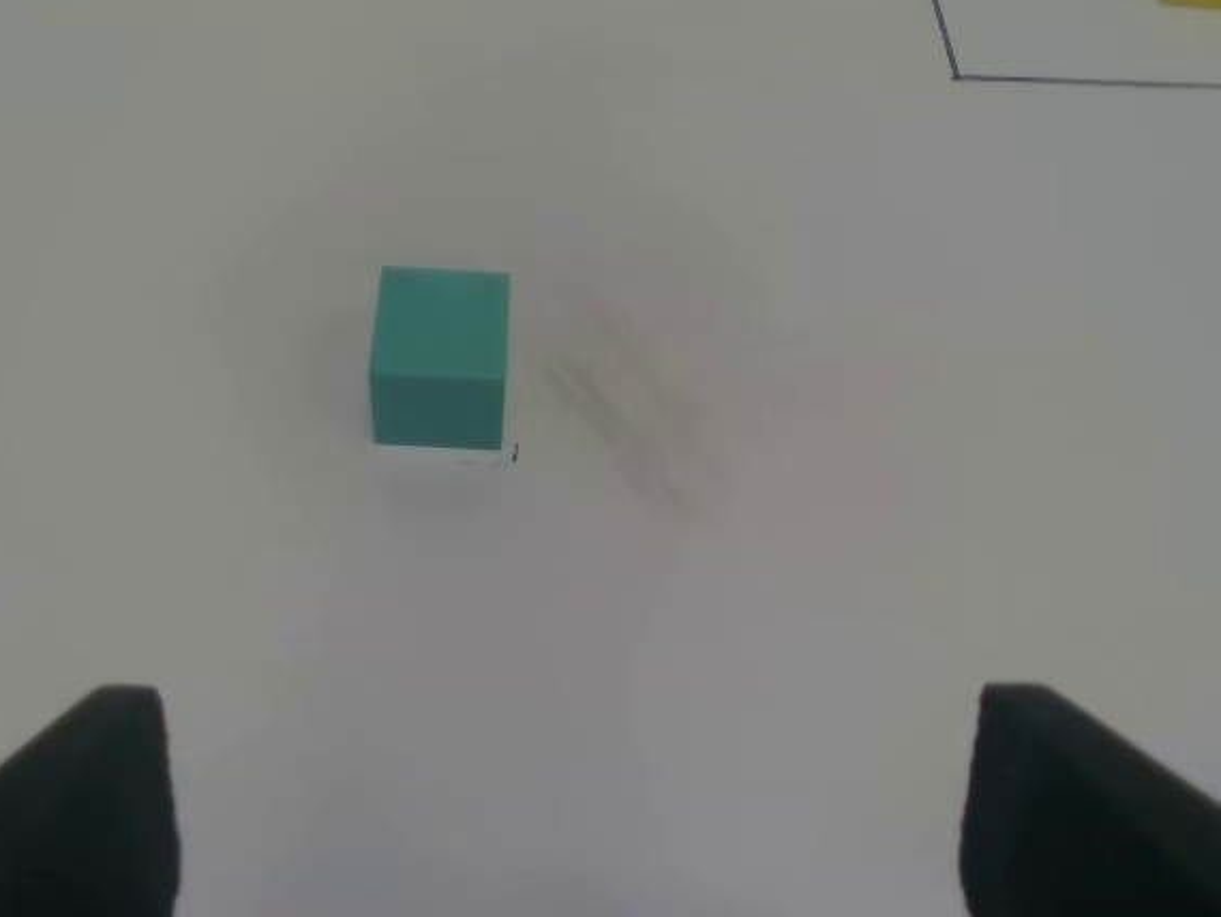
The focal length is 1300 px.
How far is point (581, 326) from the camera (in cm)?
44.0
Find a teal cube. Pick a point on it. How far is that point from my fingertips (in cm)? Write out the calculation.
Where the fingertips would meet: at (583, 727), depth ≈ 12.4 cm
Teal cube: at (438, 358), depth ≈ 37.5 cm
Forward = object depth - fingertip depth = 37.5 - 12.4 = 25.1 cm
Right of the fingertips ≈ -3.5 cm
Down from the fingertips ≈ -4.5 cm
Distance = √(forward² + right² + down²) = √(25.1² + (-3.5)² + (-4.5)²) = 25.7 cm
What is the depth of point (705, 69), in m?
0.517
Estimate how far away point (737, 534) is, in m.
0.399
